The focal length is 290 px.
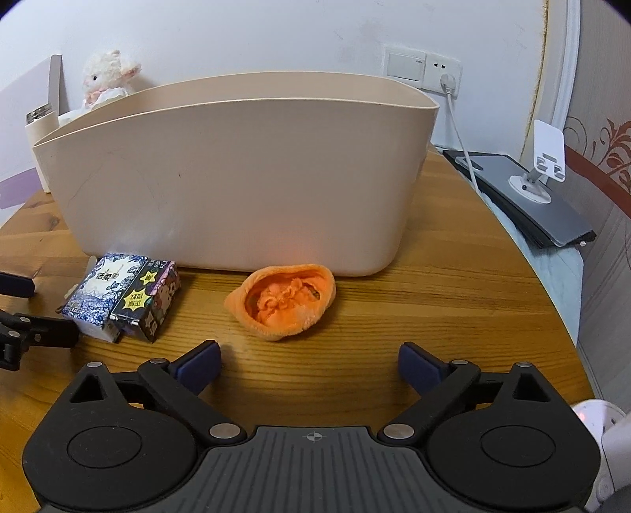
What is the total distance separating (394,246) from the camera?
0.185m

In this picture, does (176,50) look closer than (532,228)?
No

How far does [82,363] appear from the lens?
0.458 ft

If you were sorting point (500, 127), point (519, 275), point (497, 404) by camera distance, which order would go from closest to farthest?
point (497, 404)
point (519, 275)
point (500, 127)

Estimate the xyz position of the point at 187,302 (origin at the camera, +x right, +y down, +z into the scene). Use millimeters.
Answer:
(-85, 17, 182)

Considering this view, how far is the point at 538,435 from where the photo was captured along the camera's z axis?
1.78 inches

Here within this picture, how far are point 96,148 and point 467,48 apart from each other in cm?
68.4

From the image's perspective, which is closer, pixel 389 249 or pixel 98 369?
pixel 98 369

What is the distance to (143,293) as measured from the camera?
157mm

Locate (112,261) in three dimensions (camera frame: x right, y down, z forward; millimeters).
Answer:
(-146, -11, 177)

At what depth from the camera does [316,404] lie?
0.137 meters

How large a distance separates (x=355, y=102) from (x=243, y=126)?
51 mm

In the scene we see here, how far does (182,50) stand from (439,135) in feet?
1.986

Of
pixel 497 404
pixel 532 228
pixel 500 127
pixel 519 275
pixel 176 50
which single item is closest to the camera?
pixel 497 404

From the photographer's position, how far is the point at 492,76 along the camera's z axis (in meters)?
0.459

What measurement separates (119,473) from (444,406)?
7.7 centimetres

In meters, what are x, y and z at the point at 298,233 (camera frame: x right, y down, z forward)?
(-0.010, -0.025, 0.166)

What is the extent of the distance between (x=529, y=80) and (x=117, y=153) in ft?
2.640

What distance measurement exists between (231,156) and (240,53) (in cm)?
52.8

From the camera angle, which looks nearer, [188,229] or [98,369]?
[98,369]

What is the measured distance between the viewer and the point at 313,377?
14.8 centimetres

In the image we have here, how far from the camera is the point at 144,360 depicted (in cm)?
14.8

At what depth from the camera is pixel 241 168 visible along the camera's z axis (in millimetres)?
136
